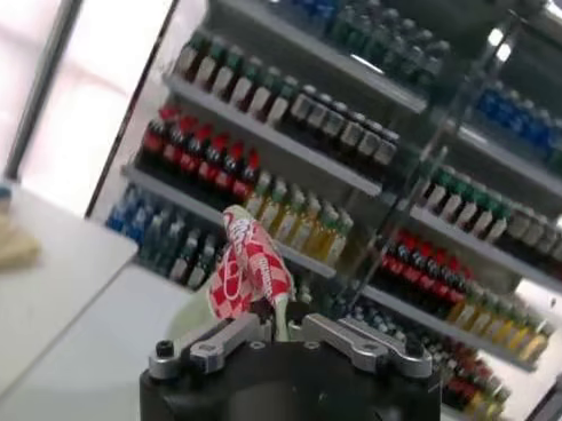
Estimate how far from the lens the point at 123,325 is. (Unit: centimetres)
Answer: ~45.9 centimetres
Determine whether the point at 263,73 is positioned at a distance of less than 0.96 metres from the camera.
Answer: no
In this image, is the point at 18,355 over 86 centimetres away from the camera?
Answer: no
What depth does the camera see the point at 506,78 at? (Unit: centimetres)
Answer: ~151.7 centimetres
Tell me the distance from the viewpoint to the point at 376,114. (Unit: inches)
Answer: ~62.5 inches
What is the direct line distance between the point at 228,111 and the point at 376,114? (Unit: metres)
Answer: ~0.662 metres
